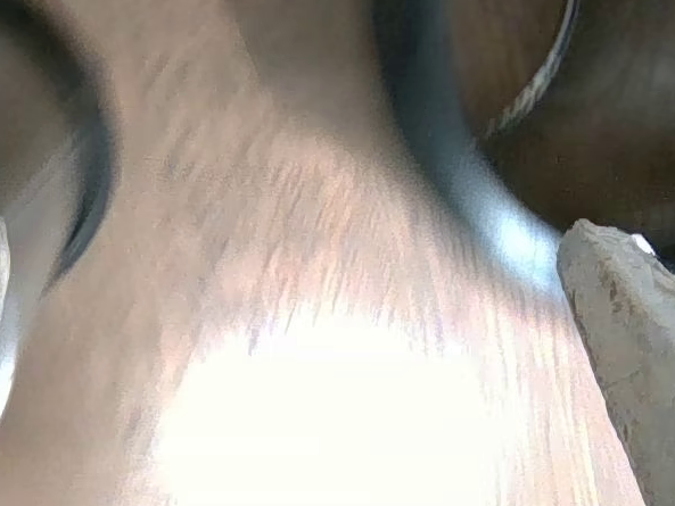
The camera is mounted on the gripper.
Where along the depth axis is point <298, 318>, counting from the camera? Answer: 56.9 centimeters
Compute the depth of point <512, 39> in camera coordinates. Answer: 55.0 centimeters
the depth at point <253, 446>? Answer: 59.3 centimeters
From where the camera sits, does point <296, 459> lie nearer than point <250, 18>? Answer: no
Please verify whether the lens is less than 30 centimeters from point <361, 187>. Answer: no
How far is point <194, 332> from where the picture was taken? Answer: 55.3 centimeters
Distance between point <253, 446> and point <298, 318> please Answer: 11.7 centimeters
